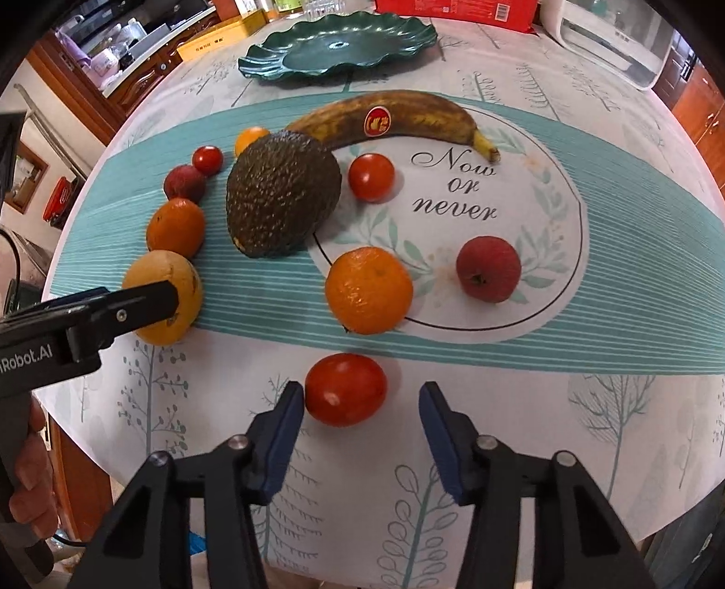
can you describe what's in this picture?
a black gripper is reaching toward a red tomato, with various other fruits and a green plate laid out nearby.
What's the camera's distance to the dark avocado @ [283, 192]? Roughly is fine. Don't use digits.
one hundred eighteen millimetres
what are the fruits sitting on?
a table with a patterned tablecloth
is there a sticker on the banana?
yes, the banana has a red sticker on it.
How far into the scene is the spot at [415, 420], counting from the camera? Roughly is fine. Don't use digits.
one hundred twenty-seven millimetres
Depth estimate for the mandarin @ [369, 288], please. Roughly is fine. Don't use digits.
one hundred seventeen millimetres
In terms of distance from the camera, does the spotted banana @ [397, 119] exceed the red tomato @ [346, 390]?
yep
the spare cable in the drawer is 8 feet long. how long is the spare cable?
8 feet
